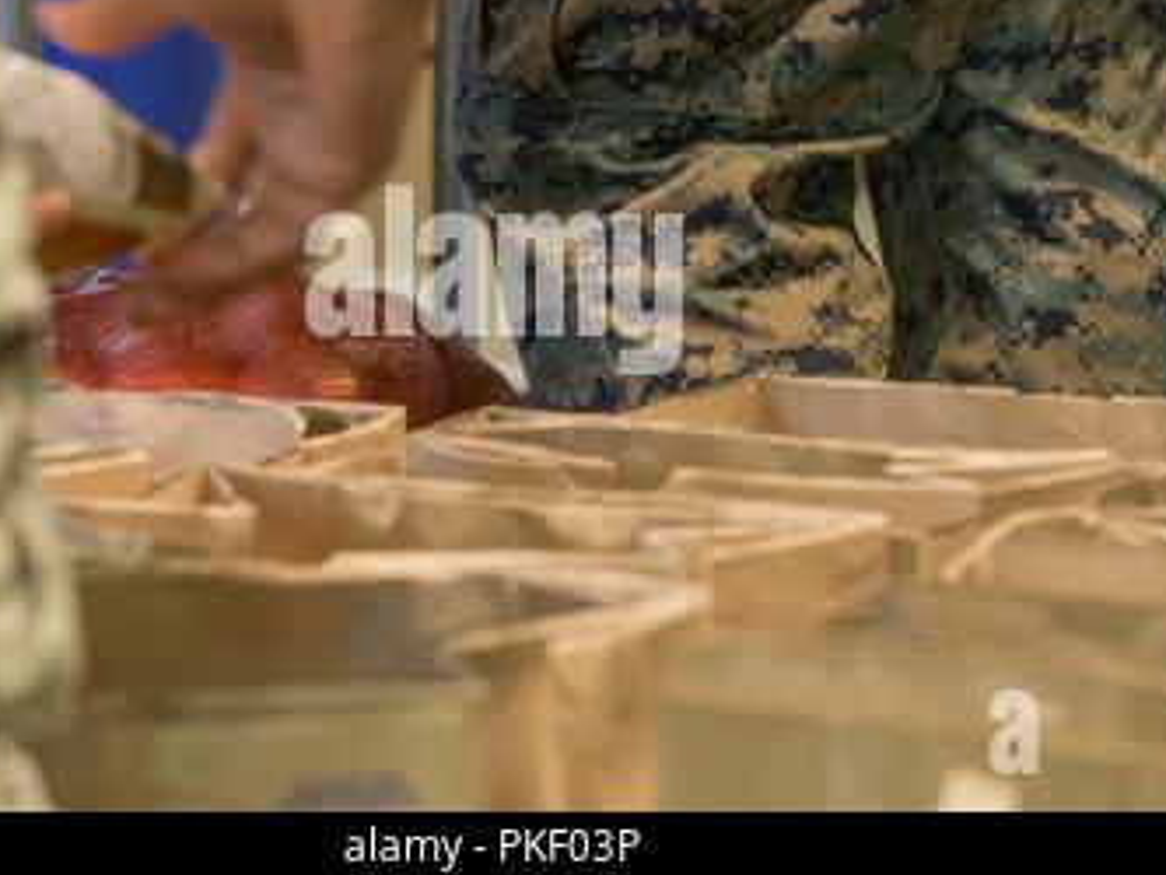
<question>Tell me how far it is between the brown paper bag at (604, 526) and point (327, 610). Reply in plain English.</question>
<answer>Around 0.8 feet, point to point.</answer>
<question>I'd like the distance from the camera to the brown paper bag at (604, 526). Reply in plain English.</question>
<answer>It's roughly 6.4 feet from the lens.</answer>
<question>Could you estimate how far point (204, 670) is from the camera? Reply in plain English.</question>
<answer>Looks like 5.7 feet.</answer>
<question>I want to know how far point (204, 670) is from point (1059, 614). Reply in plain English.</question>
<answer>Best guess: 1.2 feet.</answer>
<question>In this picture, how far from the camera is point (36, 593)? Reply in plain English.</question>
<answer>5.0 feet.</answer>
